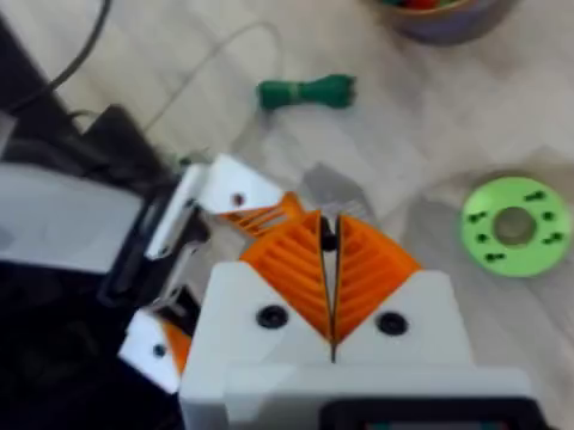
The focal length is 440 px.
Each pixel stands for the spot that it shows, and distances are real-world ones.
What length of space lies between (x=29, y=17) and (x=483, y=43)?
0.551 m

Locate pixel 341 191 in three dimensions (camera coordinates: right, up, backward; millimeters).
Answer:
(56, 24, -448)

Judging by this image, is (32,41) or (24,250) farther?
(32,41)

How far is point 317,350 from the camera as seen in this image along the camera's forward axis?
13.0cm

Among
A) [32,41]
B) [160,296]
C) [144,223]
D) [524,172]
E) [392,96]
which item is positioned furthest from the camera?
[32,41]

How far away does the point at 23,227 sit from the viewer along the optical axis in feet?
0.853

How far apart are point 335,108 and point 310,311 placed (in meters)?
0.321

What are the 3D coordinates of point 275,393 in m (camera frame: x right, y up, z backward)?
(-0.003, -0.044, -0.110)

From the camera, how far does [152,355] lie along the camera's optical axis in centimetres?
32.0

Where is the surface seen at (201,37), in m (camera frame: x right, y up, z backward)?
(-0.094, 0.198, -0.492)

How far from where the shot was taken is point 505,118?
1.259 ft

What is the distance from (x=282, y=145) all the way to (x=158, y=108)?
16.3 centimetres

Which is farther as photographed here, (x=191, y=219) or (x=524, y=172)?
(x=524, y=172)

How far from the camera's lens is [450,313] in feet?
0.479

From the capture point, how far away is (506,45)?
1.241 ft

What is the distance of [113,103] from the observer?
0.545 meters

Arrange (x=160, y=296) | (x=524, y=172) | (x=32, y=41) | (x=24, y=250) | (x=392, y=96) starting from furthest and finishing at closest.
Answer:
1. (x=32, y=41)
2. (x=392, y=96)
3. (x=524, y=172)
4. (x=160, y=296)
5. (x=24, y=250)

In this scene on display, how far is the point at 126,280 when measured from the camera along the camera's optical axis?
1.025 ft

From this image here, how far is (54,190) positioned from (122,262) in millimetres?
66

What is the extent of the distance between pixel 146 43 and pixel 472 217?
41.0cm

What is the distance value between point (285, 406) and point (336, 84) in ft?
1.161

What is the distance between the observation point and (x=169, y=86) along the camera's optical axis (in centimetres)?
51.4

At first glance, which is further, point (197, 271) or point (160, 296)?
point (197, 271)
